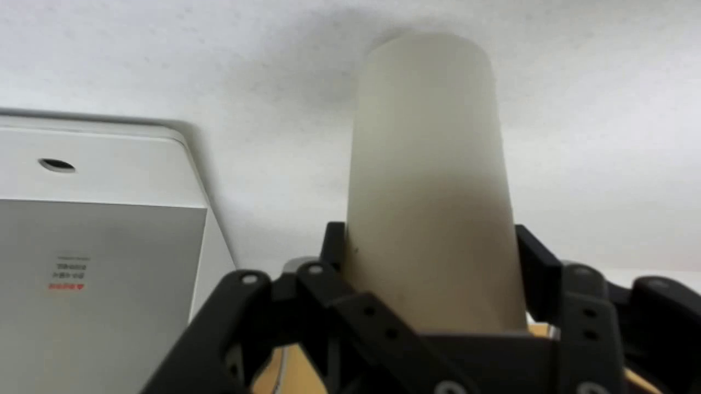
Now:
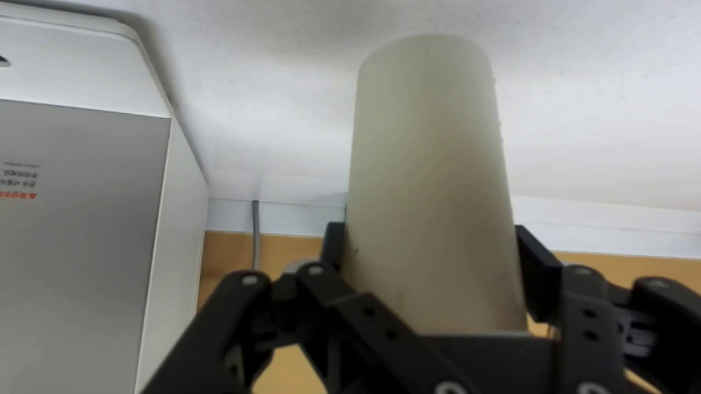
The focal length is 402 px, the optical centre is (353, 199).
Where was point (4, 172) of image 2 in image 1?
[57, 265]
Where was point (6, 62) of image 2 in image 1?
[72, 169]
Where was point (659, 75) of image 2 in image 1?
[657, 136]
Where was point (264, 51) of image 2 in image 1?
[290, 142]
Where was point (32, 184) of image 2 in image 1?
[81, 275]
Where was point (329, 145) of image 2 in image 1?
hidden
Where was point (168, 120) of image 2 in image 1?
[204, 210]
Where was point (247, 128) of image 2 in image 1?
[274, 214]
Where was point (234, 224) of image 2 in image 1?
hidden
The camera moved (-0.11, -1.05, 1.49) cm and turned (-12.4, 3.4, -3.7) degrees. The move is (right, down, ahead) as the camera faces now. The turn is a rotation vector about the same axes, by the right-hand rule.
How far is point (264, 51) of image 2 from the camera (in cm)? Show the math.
Match in image 1: (290, 142)
Lens distortion: small
With the camera's turn undone = (290, 142) rotated by (12.4, -3.4, 3.7) degrees = (268, 43)
Disparity in y = 43 - 51 = -8 px, too small to triangulate
Depth by eye ≈ 25.3 cm
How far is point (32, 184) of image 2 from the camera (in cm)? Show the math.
Match in image 1: (81, 275)
Lens distortion: small
With the camera's turn undone = (81, 275) rotated by (12.4, -3.4, 3.7) degrees = (47, 170)
Disparity in x = 47 - 32 = 15 px
Pixels from centre = 47 - 353 = -306 px
Depth = (focal length × move right - pixels from centre × move ahead) / disparity = (402 × (-0.11) - (-306) × 1.49) / 15 = (-44.22 - (-455.94)) / 15 = 411.72 / 15 = 27.4 cm
